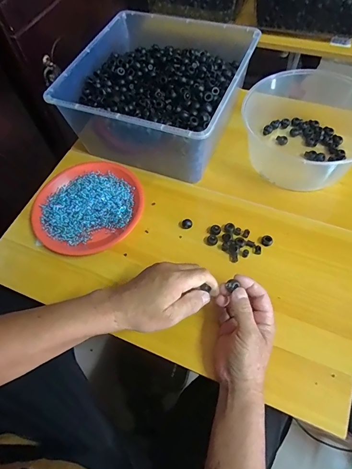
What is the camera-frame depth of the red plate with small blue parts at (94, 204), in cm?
56.2
